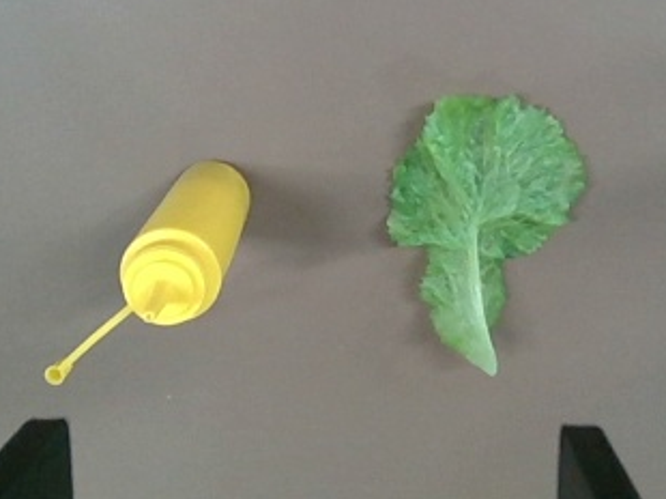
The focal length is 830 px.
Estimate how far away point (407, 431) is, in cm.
56.9
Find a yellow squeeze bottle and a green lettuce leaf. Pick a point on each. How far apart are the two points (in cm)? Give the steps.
Yellow squeeze bottle: pixel (179, 257), depth ≈ 37.2 cm
Green lettuce leaf: pixel (488, 181), depth ≈ 50.8 cm
Gap in the image plane ≈ 15.9 cm
Depth gap = 50.8 − 37.2 = 13.6 cm
Distance = √(gap in the image plane² + depth gap²) = √(15.9² + 13.6²) = 20.9 cm
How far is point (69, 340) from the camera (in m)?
0.548
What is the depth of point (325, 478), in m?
0.575
